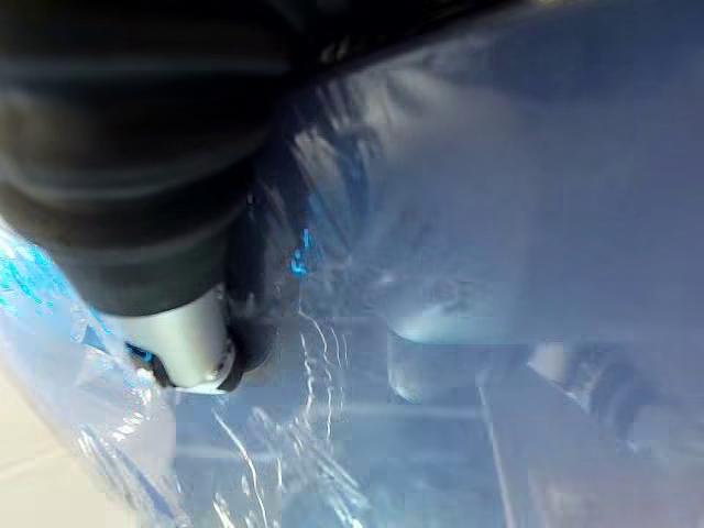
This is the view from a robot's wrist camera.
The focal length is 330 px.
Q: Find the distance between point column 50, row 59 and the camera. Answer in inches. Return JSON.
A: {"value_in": 4.9}
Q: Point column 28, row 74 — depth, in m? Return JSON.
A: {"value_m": 0.126}
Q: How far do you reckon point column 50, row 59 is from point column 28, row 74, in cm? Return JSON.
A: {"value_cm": 1.1}
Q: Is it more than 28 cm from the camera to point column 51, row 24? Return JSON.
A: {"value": false}
